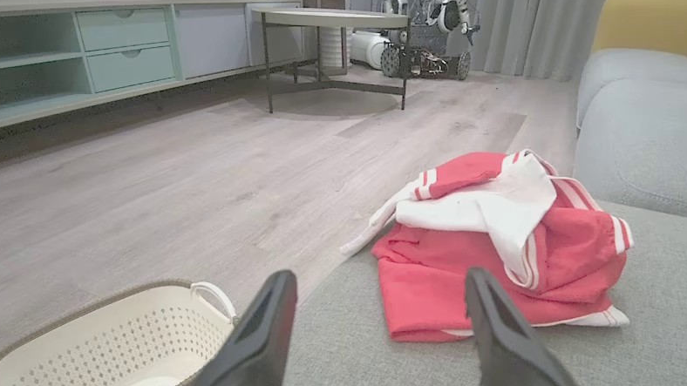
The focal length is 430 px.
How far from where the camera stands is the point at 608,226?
10.99 inches

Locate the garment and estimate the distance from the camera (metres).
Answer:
[508, 249], 0.264 metres

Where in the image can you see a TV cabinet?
(37, 51)

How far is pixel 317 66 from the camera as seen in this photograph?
297.5 cm

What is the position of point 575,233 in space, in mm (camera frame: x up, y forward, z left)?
(-27, 282, -161)

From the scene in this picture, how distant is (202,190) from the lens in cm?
139.3

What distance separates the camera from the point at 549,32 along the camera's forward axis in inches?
134.94

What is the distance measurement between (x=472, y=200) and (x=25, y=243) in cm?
119.2

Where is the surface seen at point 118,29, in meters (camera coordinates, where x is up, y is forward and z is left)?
(0.639, 1.807, 0.881)

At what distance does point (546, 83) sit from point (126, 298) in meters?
3.455

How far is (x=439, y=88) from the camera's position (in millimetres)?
2949

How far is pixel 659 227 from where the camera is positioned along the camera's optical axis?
0.414 metres

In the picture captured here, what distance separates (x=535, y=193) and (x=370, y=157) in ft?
4.594

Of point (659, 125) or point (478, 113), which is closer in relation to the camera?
point (659, 125)

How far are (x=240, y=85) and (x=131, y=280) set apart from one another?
2.083 metres

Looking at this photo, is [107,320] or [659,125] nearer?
[107,320]

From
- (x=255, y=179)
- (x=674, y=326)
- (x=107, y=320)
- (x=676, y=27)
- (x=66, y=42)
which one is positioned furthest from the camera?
(x=676, y=27)

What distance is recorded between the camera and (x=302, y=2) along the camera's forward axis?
282.4cm

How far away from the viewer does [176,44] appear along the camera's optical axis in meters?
2.050

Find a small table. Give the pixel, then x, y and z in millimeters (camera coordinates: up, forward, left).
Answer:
(333, 21), at (776, 2046, 41)
